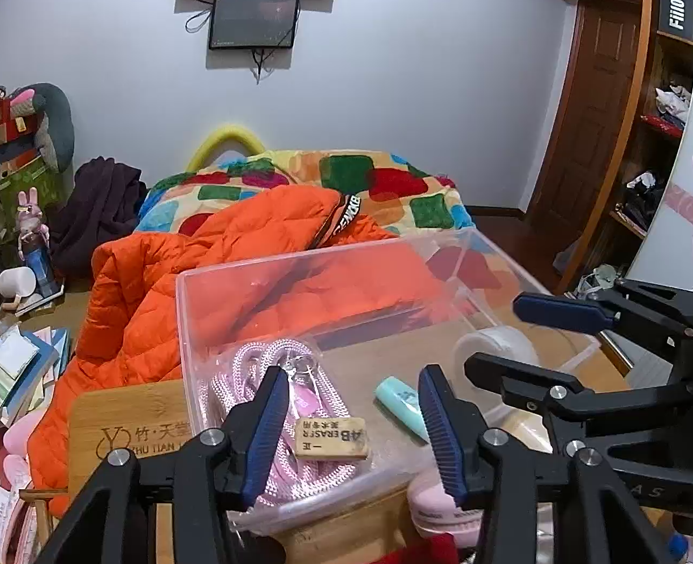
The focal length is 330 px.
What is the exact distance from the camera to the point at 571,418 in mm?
90

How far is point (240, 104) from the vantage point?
4.645 ft

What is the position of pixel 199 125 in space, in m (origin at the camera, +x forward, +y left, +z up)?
(1.404, 0.735, 0.784)

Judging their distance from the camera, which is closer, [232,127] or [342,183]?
[342,183]

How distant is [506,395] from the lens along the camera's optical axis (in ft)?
0.394

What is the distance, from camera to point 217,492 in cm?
6.1

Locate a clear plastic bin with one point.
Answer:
[301, 270]

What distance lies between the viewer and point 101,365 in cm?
33.9

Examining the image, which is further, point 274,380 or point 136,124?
point 136,124

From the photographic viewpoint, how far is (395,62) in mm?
1494

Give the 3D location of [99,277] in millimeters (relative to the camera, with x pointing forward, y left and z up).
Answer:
(312, 293, 7)

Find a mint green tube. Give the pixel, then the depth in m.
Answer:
[401,400], 0.211 m

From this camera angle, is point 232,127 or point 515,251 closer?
point 232,127

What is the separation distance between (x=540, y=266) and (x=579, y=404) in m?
2.123

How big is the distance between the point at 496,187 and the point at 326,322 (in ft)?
7.868

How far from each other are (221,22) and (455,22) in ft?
4.166

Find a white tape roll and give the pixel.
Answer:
(494, 348)

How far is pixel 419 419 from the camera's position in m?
0.202

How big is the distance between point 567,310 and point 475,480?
0.405 ft

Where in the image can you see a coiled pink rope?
[247,373]

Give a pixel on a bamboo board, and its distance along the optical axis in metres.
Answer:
(123, 432), 0.173 metres

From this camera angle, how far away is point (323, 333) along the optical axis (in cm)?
27.4
